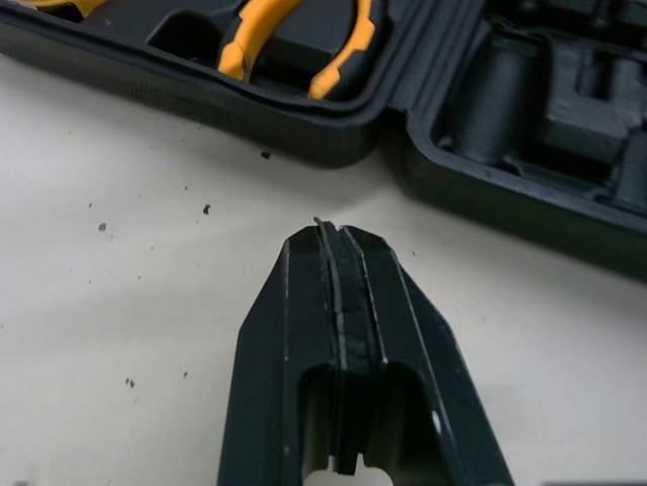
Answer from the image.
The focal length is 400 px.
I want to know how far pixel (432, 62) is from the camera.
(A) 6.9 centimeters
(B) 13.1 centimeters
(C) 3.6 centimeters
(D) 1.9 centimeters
B
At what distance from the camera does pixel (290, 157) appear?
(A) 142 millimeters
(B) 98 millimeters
A
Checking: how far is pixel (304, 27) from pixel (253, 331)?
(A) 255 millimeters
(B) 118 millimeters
B
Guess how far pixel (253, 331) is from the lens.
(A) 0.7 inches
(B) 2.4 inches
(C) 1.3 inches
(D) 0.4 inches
B
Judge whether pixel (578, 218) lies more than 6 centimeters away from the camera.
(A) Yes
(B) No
A
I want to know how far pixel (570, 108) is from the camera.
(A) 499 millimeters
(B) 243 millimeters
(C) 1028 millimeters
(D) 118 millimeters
D
